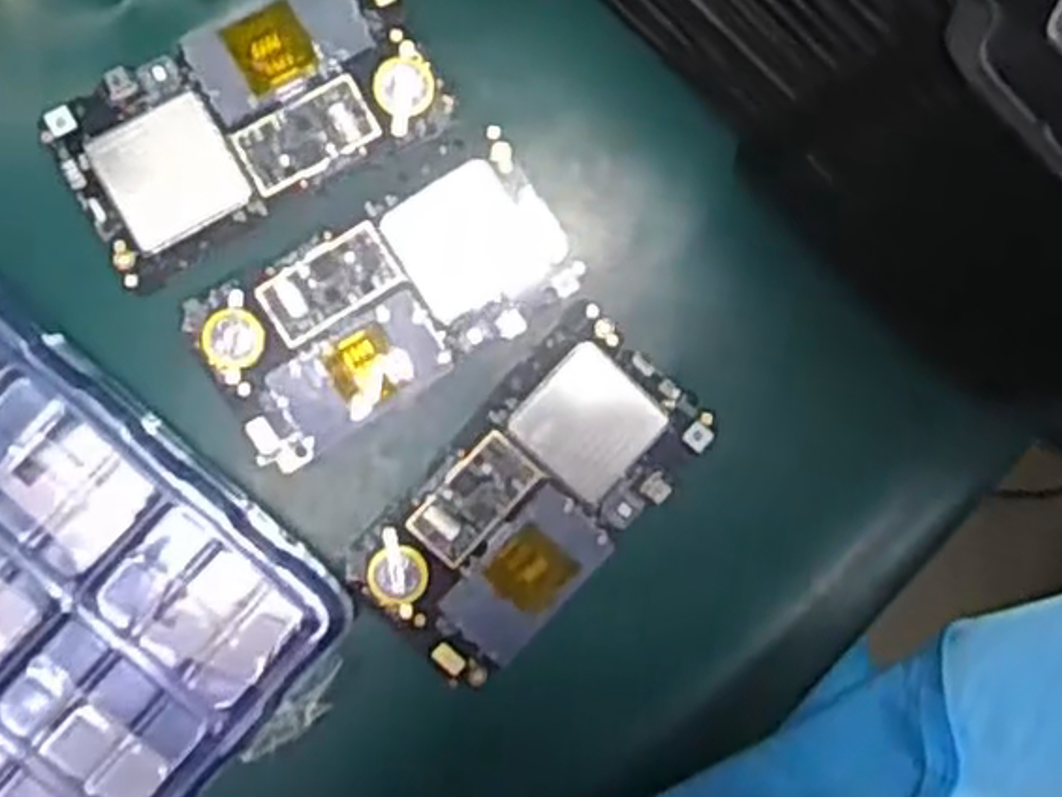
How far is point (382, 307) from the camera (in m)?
0.424
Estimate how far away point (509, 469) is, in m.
0.429
